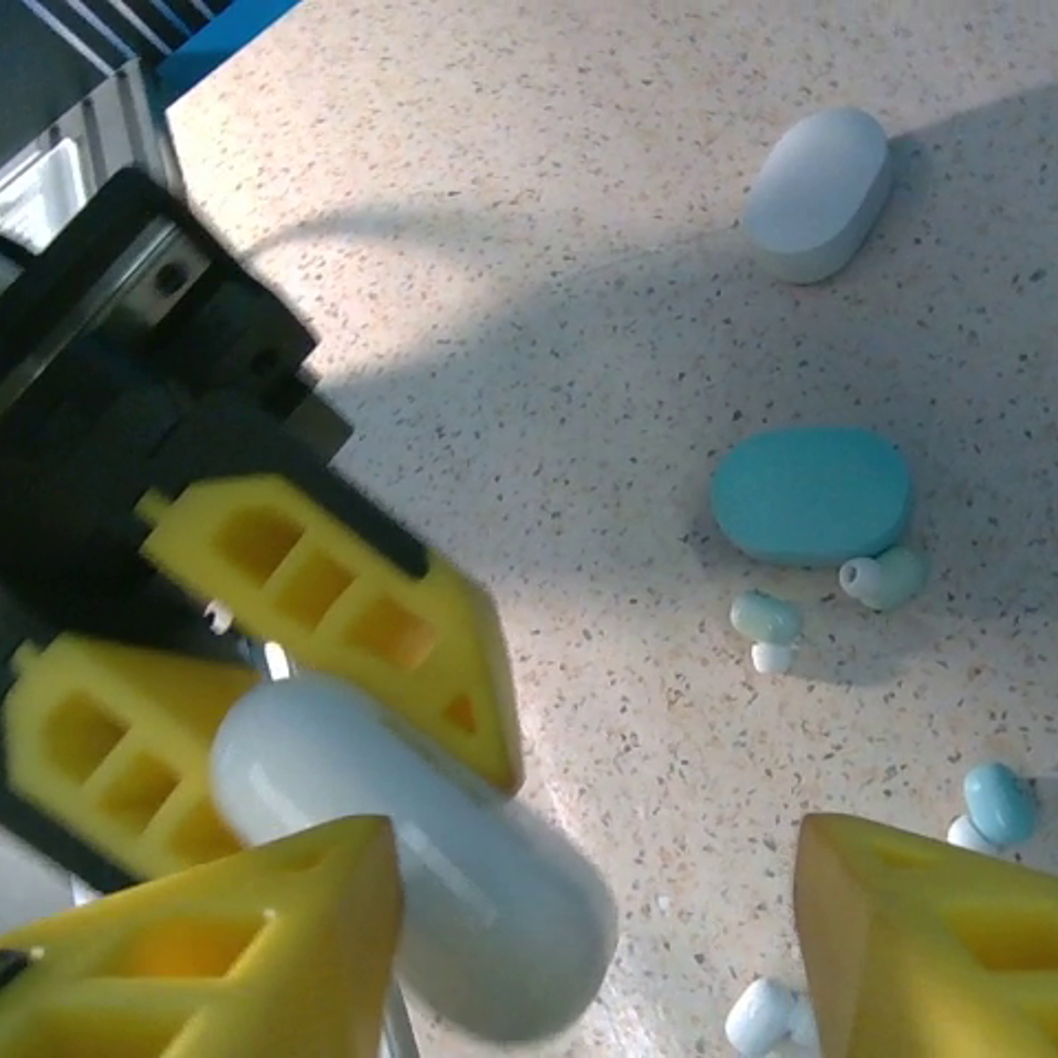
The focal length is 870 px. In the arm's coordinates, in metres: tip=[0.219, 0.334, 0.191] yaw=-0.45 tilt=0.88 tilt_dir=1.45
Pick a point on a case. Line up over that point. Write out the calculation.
Case: at (415, 860)
Spot straight below the gripper: (823, 858)
Offset right in the image: about -0.022 m
Offset up in the image: about -0.001 m
Image right, in the arm's axes = (cos(yaw), sin(yaw)) = (cos(-0.45), sin(-0.45)) = (0.900, -0.435)
Image up, in the arm's axes = (-sin(yaw), cos(yaw)) = (0.435, 0.900)
Move = offset right * image right + offset up * image up = -0.022 * (0.900, -0.435) + (-0.001) * (0.435, 0.900) = (-0.020, 0.009) m
Target = tip + move = (0.219, 0.334) + (-0.020, 0.009) = (0.199, 0.343) m
Length of the move = sqrt((-0.020)^2 + 0.009^2) = 0.022 m
Lined up already (within 0.02 m)? 0.022 >= 0.02, so no
